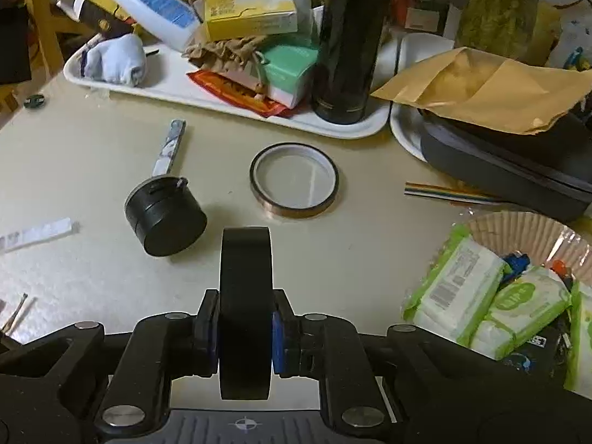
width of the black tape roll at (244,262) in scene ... 1.5 cm.
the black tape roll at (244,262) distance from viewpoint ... 13.0 cm.
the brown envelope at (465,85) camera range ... 32.7 cm.
